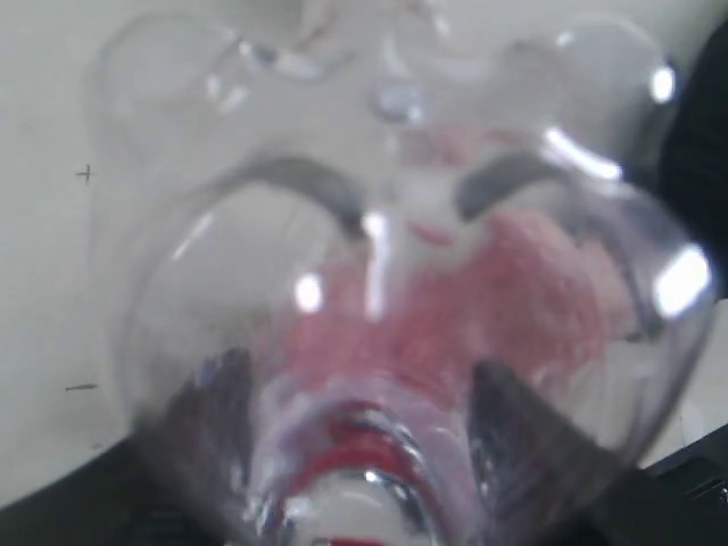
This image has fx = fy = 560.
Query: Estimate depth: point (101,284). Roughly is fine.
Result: I'd estimate 0.27 m.
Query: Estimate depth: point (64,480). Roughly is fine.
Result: I'd estimate 0.07 m.
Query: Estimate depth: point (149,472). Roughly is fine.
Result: I'd estimate 0.07 m.
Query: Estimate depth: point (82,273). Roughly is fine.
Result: I'd estimate 0.27 m.
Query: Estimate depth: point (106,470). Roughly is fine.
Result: I'd estimate 0.07 m.
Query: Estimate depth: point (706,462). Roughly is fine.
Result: I'd estimate 0.45 m.
